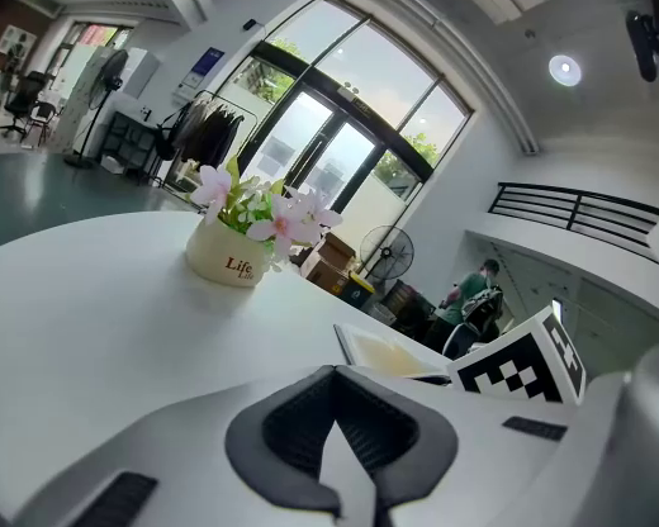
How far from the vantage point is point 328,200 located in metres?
2.883

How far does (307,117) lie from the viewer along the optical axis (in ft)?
8.066

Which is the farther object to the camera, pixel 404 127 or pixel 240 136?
pixel 404 127

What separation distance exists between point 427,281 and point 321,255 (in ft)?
6.852

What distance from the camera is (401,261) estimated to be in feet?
9.934

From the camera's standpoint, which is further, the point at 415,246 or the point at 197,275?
the point at 415,246

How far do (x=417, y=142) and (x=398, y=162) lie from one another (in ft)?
1.746

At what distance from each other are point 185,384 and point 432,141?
4028 millimetres

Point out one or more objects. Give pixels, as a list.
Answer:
- notebook (390, 355)

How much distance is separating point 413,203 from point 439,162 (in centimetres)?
94.4

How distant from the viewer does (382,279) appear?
297.9cm

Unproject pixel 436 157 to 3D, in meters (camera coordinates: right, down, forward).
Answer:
(1.894, -1.916, 2.934)

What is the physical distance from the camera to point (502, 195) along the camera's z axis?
283.0 centimetres

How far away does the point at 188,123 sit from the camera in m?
1.749

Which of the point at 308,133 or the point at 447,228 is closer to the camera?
the point at 308,133

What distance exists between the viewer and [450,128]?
279.7 centimetres

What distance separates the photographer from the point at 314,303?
0.403 meters

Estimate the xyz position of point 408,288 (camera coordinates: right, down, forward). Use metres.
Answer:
(1.146, 0.352, 2.629)
